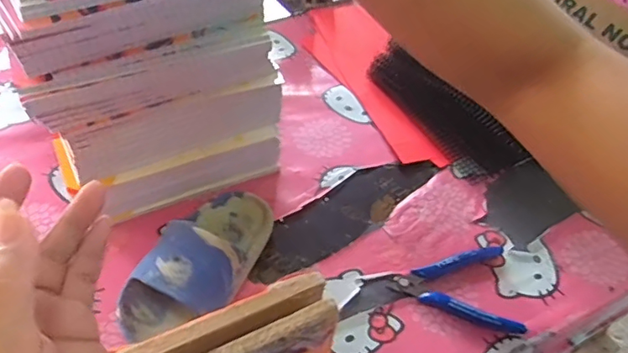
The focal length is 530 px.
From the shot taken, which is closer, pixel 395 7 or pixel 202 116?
pixel 395 7

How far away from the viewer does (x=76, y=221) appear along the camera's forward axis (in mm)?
262

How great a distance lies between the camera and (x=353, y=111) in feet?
2.127

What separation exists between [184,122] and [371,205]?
0.208 m

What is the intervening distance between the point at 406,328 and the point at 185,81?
28.6 centimetres

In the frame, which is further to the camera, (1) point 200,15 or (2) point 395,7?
(1) point 200,15

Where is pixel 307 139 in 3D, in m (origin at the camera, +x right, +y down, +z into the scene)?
(-0.007, -0.042, 0.615)

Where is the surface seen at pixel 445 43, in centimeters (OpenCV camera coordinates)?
(7.8, -7.9, 31.3)

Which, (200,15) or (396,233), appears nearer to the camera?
(200,15)

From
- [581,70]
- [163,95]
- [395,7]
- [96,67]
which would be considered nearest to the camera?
[581,70]

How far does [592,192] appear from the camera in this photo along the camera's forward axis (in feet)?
0.935

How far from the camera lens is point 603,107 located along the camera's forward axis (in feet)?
0.889

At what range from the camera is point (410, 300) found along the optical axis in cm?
47.7

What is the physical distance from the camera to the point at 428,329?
1.530ft

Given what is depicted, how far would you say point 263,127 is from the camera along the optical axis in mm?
521

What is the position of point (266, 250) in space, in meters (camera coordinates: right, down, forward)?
(-0.045, 0.071, 0.506)

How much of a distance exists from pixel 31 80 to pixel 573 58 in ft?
1.176

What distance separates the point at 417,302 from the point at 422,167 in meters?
0.175

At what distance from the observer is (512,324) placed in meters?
0.460

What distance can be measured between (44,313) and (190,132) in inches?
10.61

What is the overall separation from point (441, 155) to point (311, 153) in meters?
0.147

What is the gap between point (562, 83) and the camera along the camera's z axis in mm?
286

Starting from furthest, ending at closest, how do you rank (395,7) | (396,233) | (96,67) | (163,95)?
(396,233) > (163,95) > (96,67) > (395,7)
